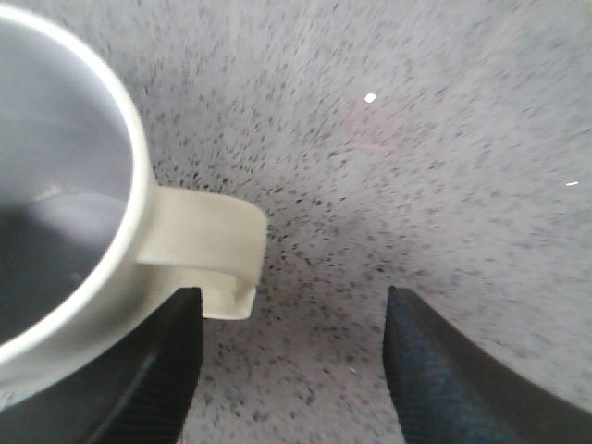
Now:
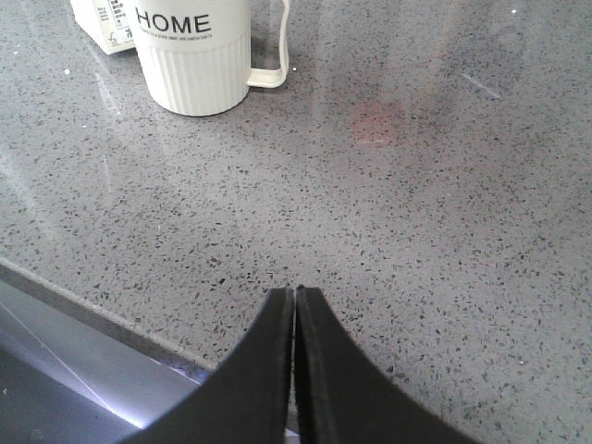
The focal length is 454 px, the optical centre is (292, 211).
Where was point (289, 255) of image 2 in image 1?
out of view
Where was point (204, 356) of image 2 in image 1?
out of view
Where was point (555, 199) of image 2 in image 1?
out of view
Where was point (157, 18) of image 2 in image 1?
out of view
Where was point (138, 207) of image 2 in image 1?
out of view
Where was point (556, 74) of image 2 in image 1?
out of view
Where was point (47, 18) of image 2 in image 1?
out of view
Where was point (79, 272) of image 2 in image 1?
out of view
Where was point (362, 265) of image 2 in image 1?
out of view
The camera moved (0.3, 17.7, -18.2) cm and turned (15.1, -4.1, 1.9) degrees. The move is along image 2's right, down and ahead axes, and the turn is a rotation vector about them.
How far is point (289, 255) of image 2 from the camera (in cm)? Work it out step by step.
Same point in image 1: out of view, so can't triangulate
Depth: about 25.0 cm
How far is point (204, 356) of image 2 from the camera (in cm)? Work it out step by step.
Same point in image 1: out of view, so can't triangulate
Depth: about 21.4 cm
